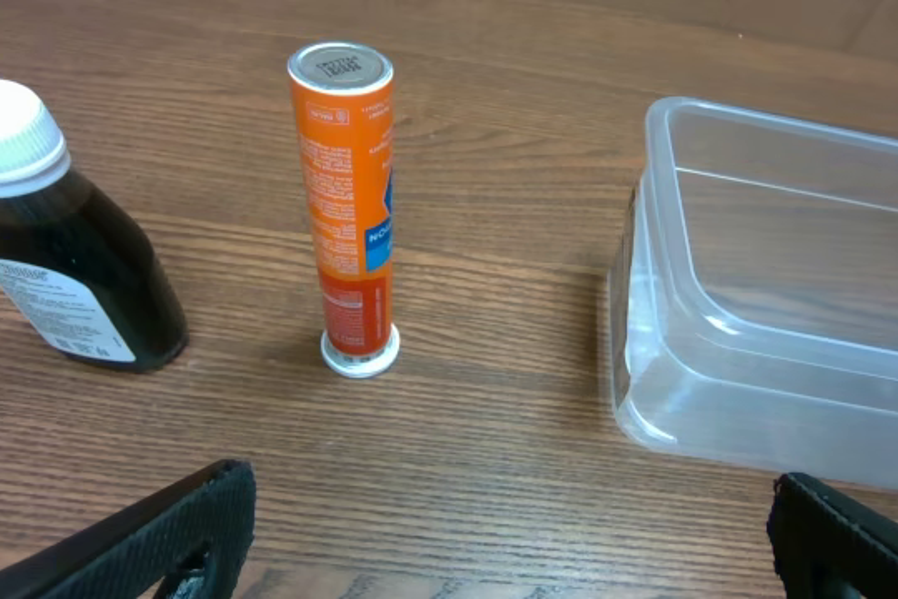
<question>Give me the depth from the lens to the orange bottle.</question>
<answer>About 14 centimeters</answer>
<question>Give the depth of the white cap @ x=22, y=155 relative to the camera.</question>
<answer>About 15 centimeters</answer>
